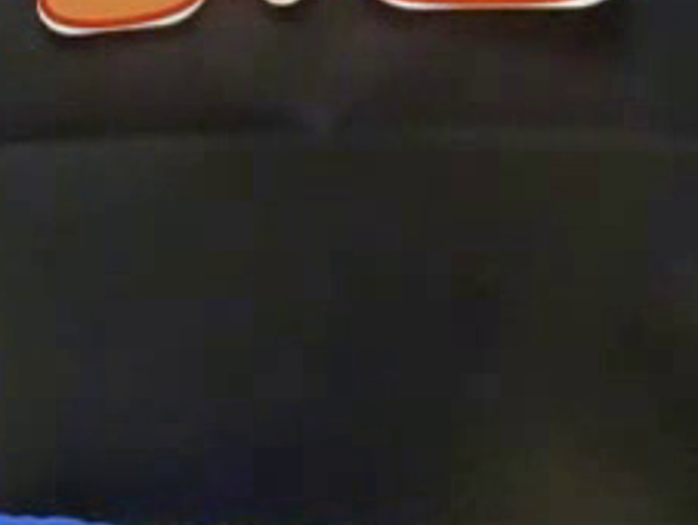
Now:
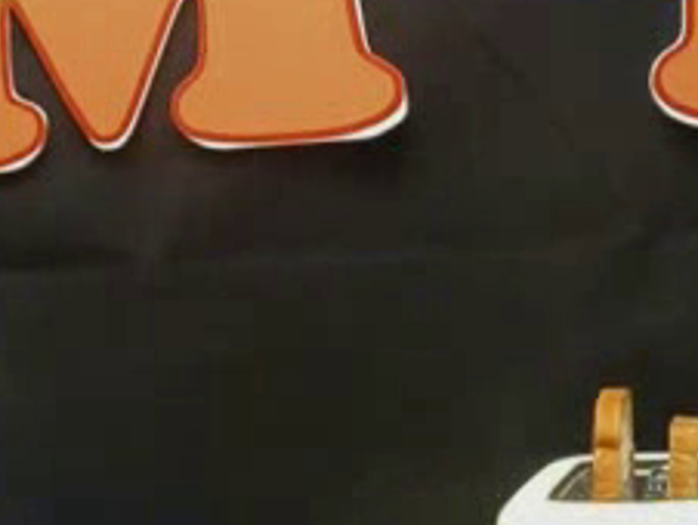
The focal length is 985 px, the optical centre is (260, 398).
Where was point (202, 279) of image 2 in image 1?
[383, 155]
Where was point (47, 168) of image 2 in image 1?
[209, 23]
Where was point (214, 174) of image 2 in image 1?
[400, 39]
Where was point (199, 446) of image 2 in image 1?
[366, 341]
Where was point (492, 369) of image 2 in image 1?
[697, 273]
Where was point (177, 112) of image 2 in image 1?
out of view
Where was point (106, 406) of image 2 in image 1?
[263, 292]
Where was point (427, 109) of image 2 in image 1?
out of view
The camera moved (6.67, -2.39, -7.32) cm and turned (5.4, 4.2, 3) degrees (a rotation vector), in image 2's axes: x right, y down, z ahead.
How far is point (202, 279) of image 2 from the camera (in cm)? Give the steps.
Same point in image 1: (383, 155)
Lens distortion: too large to triangulate
Depth by eye: about 70.3 cm
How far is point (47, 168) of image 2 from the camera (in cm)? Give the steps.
Same point in image 1: (209, 23)
Lens distortion: too large to triangulate
Depth by eye: about 72.1 cm
